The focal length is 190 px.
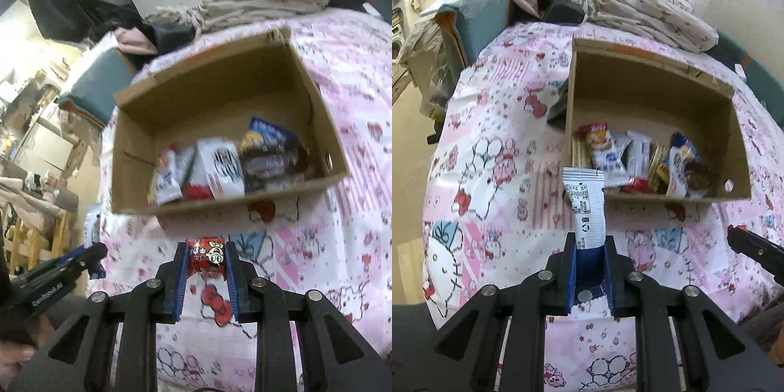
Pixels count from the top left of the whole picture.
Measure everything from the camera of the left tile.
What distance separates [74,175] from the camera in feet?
6.19

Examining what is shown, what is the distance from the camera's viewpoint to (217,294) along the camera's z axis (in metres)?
0.22

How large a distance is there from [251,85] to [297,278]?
0.28 meters

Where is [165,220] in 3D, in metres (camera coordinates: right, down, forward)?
(-0.052, 0.041, 0.315)

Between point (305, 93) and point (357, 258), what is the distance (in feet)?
0.69

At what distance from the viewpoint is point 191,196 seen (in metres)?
0.28

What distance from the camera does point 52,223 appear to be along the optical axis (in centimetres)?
140.5

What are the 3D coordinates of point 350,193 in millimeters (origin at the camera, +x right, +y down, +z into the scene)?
(201, -5, 181)

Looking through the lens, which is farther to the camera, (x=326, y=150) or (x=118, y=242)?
(x=118, y=242)

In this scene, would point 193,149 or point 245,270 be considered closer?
point 245,270

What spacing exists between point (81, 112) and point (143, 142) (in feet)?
1.24

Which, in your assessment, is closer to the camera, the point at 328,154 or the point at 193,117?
the point at 328,154

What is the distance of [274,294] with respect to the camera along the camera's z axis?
2.59 inches

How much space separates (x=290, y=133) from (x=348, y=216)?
0.14 metres

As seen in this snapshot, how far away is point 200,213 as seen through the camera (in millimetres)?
289

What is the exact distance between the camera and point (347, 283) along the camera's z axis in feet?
0.48

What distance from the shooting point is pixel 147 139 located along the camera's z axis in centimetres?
33.7
